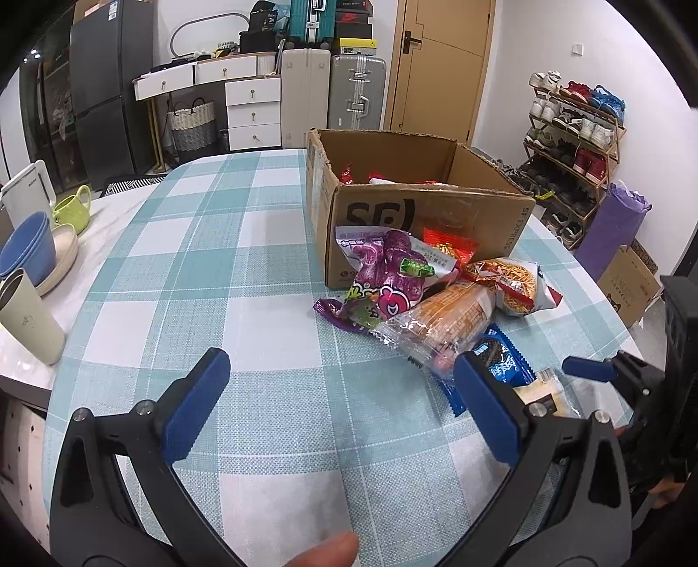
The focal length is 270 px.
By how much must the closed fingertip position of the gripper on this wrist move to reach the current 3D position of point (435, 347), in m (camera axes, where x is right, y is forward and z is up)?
(0.056, 0.017, -0.009)

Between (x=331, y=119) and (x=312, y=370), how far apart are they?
5.605 ft

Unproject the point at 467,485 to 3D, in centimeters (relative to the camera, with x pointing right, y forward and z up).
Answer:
(8.3, 12.1, -14.0)

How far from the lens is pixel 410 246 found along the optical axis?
0.188 m

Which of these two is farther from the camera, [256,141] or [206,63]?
[256,141]

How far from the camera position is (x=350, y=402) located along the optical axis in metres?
0.168

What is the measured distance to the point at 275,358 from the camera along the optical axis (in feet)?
0.617

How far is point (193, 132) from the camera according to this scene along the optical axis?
137.7 cm

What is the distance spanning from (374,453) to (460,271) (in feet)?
0.507

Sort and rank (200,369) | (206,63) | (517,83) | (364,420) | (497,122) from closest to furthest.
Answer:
(200,369), (364,420), (206,63), (517,83), (497,122)

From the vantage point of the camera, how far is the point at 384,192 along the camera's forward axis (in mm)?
179

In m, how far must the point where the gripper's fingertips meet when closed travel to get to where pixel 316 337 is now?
0.079

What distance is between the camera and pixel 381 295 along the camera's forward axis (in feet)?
0.609

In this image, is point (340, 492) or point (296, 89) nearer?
point (340, 492)

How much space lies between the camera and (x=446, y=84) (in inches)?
71.59

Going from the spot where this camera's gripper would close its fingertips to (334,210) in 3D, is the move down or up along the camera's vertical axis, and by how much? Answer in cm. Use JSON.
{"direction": "up", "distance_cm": 7.8}

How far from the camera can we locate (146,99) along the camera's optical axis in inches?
43.32

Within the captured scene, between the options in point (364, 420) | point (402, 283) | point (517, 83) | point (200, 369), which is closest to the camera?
point (200, 369)

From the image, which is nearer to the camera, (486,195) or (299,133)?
(486,195)

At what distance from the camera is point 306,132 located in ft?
5.146

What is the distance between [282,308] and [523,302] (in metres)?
0.201

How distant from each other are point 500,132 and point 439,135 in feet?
1.936

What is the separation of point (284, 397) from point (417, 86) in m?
2.451

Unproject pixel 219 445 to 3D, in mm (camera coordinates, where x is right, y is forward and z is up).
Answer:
(-79, 134, -111)

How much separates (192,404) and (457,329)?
5.77 inches

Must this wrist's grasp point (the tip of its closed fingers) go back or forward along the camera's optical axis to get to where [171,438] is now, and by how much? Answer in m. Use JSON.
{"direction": "back", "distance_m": 0.076}

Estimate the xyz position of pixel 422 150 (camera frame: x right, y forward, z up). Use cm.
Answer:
(10.4, 30.8, 15.7)
